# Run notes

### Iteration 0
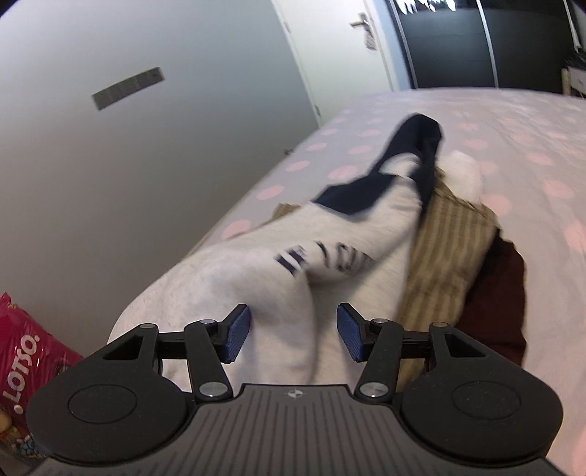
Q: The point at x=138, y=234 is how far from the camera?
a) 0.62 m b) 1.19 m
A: b)

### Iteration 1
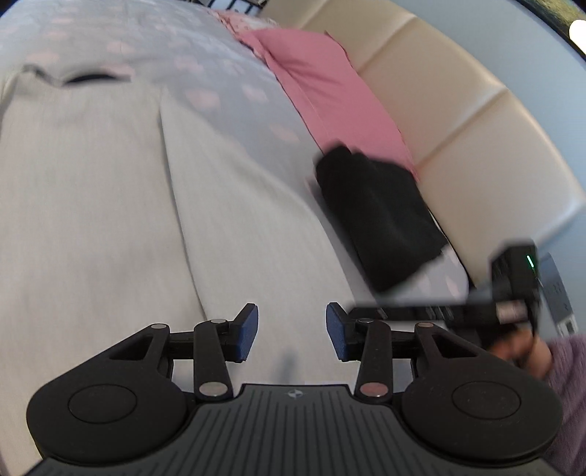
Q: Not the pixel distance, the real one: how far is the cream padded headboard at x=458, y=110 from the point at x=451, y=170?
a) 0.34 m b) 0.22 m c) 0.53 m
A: b)
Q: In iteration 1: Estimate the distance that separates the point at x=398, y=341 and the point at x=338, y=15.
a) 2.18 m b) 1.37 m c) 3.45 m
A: b)
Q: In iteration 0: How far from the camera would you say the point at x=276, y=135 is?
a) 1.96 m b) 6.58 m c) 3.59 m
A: a)

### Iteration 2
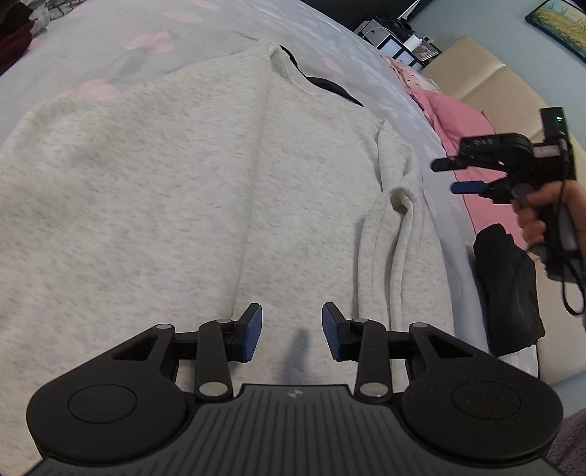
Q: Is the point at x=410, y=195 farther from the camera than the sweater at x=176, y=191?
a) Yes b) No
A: a)
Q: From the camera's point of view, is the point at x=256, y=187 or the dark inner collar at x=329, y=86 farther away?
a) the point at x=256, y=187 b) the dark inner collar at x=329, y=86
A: b)
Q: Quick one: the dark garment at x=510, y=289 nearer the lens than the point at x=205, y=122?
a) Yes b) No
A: b)
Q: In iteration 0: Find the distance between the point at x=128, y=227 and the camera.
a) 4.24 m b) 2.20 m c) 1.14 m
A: c)

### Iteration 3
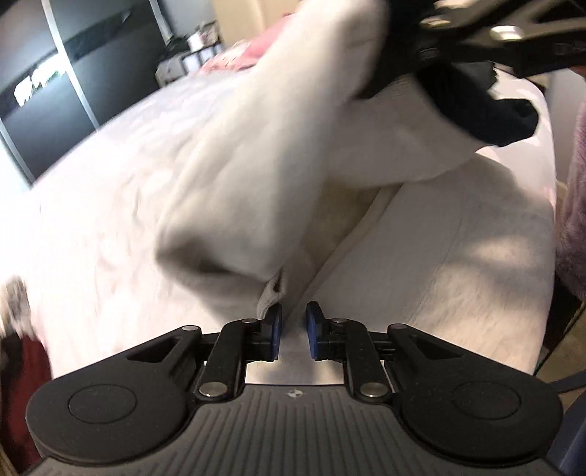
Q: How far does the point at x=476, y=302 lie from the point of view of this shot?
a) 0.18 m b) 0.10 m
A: a)
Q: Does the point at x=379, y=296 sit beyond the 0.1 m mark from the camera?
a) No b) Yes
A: b)
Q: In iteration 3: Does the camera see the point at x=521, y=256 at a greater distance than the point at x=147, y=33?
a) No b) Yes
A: a)
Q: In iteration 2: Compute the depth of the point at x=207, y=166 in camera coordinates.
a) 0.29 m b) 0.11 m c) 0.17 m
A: c)
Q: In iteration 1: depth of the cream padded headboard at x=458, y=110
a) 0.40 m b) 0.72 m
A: b)
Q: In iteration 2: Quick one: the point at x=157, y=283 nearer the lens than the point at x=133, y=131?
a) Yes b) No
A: a)
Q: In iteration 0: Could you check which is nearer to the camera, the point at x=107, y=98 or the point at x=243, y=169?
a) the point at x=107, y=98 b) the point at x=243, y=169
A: a)
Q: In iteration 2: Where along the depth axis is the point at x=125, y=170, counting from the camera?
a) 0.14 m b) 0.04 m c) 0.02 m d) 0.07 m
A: a)
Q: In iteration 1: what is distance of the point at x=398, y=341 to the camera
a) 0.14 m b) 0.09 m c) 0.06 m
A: b)
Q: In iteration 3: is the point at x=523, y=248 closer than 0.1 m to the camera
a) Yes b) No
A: b)
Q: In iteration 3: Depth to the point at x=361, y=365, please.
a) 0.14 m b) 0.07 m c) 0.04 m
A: b)
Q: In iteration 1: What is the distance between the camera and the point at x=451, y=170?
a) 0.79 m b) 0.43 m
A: a)
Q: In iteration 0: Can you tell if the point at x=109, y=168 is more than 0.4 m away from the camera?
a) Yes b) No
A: a)
